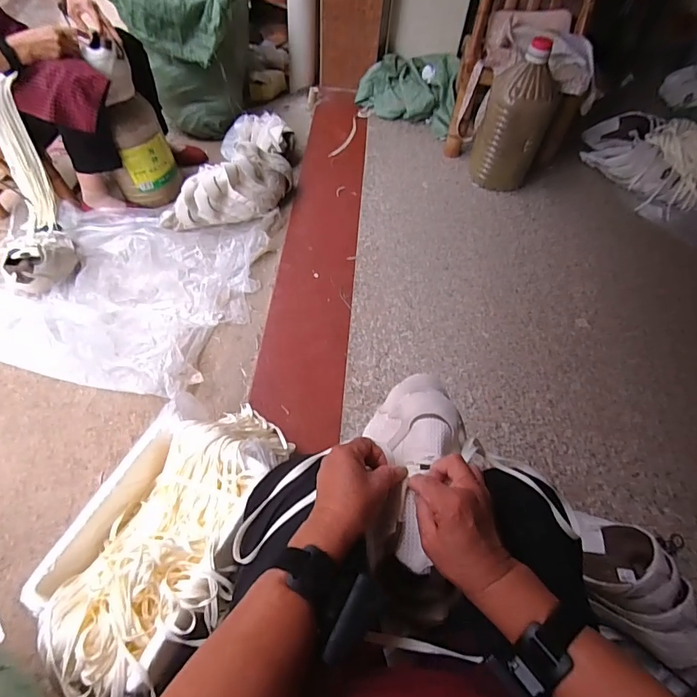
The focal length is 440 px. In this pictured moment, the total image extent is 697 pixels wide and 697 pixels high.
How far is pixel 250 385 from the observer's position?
1.023 m

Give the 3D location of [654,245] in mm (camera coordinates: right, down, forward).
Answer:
(891, -300, 1274)

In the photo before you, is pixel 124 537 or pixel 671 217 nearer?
pixel 124 537

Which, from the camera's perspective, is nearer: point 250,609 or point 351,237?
point 250,609

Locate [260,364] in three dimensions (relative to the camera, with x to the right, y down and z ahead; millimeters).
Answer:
(-210, 38, 1040)

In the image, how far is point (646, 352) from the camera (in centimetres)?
107.9

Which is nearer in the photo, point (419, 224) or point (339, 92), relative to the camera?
point (419, 224)

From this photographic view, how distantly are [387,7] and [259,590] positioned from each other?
1869mm

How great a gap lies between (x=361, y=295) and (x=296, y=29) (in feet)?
4.015

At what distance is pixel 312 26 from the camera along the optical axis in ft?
5.398

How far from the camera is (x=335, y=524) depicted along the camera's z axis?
37.7cm

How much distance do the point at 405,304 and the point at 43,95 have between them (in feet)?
3.408

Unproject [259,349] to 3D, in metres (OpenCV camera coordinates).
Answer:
(-0.218, 0.003, 1.071)

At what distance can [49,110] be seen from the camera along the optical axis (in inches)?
42.91

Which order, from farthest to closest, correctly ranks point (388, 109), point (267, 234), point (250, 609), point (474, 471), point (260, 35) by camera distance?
point (260, 35) > point (388, 109) > point (267, 234) > point (474, 471) > point (250, 609)

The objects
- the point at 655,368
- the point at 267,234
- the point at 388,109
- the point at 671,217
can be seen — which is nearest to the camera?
the point at 655,368

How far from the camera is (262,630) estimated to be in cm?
30.9

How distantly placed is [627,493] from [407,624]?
0.704 m

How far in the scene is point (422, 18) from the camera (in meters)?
1.572

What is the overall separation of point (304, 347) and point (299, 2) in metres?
1.382

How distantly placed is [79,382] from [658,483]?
4.360 feet

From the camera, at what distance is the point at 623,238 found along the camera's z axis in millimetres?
1324

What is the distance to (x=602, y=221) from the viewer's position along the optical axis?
4.580 feet
